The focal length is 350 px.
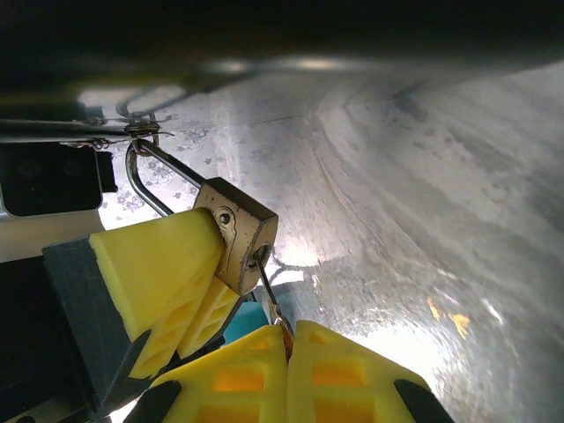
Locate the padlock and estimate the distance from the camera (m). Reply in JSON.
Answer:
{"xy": [236, 231], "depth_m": 0.103}

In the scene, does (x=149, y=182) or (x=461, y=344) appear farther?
(x=149, y=182)

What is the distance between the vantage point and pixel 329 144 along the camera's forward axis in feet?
0.371

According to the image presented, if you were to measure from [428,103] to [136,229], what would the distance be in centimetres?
8.5

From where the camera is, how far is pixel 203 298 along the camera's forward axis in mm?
116

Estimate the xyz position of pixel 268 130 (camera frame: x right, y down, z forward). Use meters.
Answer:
(-0.008, -0.046, 0.193)

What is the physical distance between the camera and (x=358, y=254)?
0.342 feet

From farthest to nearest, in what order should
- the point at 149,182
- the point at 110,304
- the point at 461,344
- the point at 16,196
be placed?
the point at 149,182 > the point at 16,196 > the point at 110,304 > the point at 461,344

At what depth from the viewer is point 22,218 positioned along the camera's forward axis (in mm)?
143

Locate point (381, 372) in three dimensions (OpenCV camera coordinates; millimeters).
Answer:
(19, 31, 66)

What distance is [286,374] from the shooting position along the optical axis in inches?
2.58

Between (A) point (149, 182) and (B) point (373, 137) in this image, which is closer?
(B) point (373, 137)

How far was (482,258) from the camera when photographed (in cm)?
5.7

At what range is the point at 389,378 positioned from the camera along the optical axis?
6.3 centimetres

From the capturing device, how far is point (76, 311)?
11.0 cm

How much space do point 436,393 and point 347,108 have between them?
74 mm

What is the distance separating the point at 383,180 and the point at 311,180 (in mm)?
54

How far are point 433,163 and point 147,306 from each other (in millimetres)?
82
